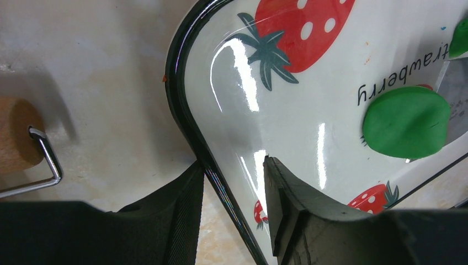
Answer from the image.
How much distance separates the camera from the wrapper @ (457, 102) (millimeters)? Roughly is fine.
236 mm
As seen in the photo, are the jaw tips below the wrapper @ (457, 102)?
yes
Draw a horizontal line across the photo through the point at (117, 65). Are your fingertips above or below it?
below
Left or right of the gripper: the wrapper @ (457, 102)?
right
